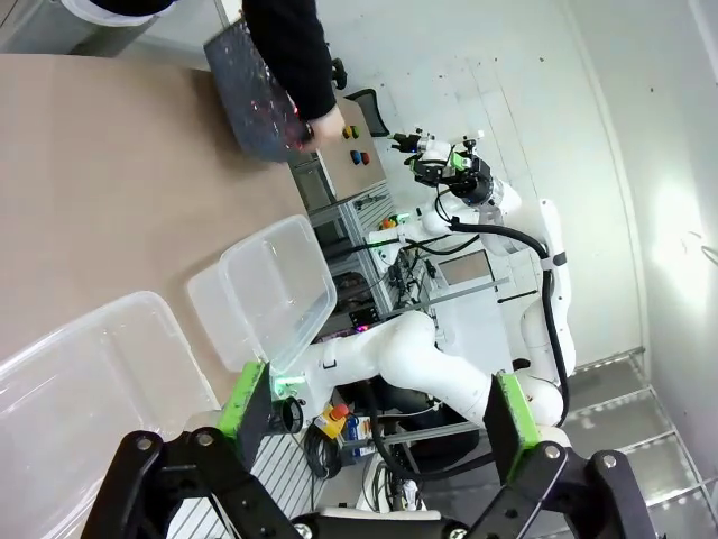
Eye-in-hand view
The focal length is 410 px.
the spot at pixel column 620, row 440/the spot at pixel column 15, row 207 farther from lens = The spot at pixel column 620, row 440.
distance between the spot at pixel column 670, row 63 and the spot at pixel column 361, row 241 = 212 cm.
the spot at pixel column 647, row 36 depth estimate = 171 cm.
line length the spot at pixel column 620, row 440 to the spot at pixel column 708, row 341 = 115 cm.
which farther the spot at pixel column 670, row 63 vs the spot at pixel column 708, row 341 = The spot at pixel column 708, row 341.
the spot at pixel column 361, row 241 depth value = 195 cm.
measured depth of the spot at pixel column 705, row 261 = 189 cm.
